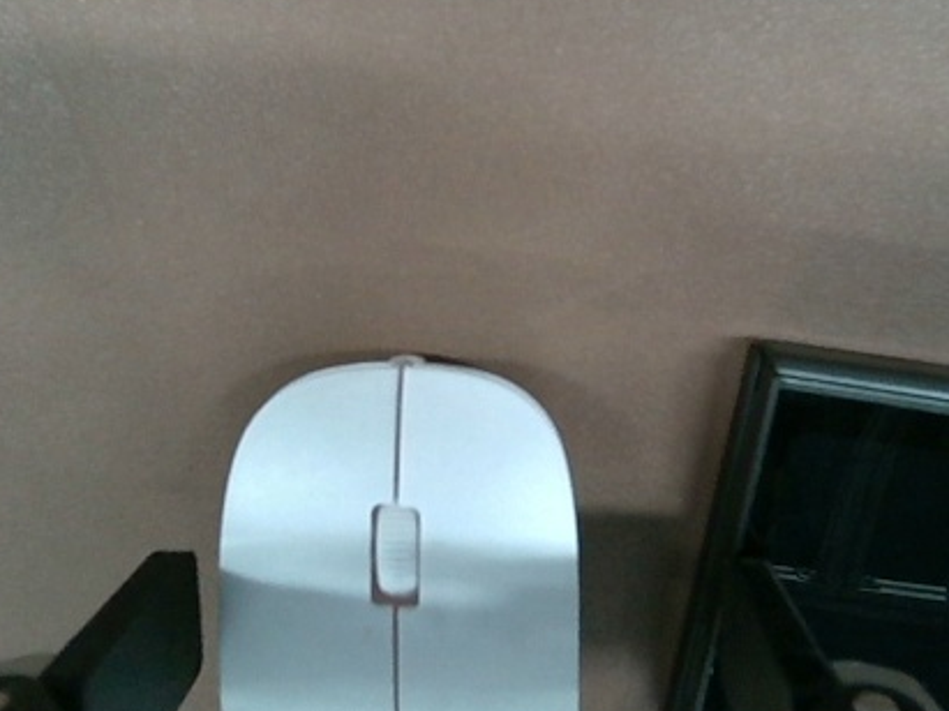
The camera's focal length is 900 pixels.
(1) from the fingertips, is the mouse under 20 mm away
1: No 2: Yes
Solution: 1
